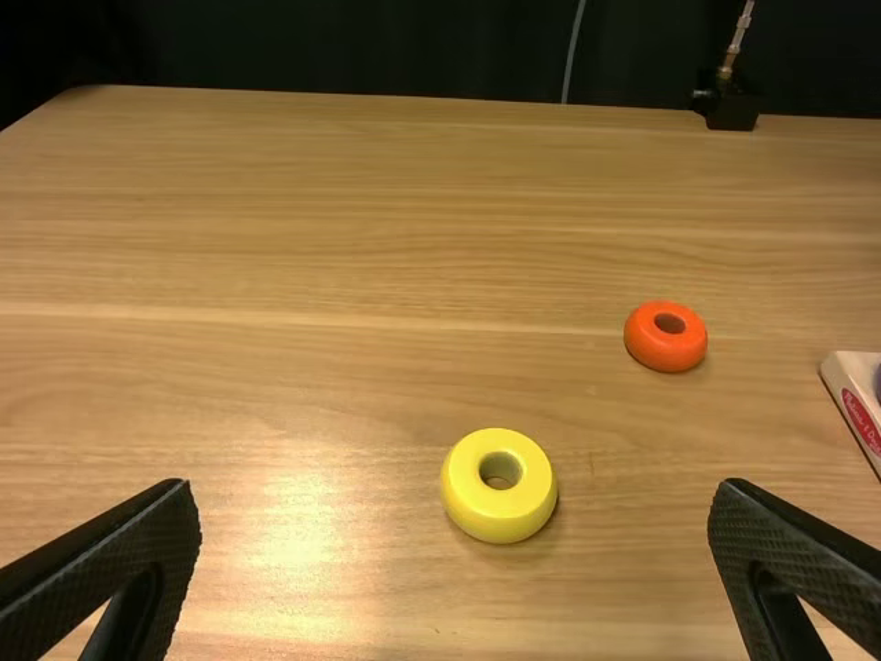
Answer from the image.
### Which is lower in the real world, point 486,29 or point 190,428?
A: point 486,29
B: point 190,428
B

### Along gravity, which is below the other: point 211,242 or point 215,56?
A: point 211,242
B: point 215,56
A

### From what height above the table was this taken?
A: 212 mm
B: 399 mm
A

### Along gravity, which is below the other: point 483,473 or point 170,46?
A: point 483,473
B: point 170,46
A

